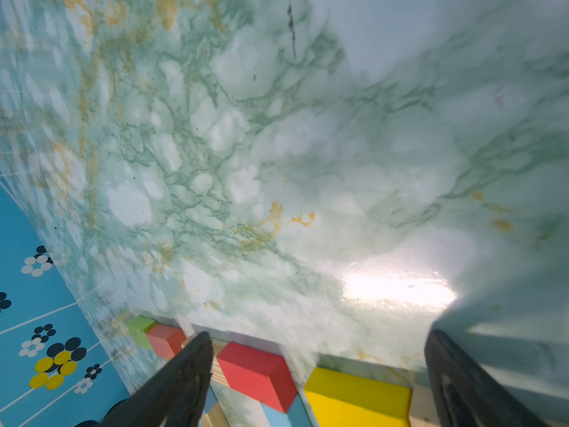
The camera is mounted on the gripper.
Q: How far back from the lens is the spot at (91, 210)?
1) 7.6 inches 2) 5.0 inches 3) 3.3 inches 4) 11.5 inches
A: 4
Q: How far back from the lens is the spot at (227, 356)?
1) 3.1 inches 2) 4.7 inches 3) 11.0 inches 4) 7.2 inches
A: 4
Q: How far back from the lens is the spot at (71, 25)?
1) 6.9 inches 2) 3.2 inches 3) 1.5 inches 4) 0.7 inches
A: 1
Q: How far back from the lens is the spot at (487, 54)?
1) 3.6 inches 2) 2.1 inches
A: 2
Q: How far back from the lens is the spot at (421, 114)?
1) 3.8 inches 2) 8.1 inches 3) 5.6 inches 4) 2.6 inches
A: 4
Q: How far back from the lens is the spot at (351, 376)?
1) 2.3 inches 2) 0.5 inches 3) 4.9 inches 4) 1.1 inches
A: 3
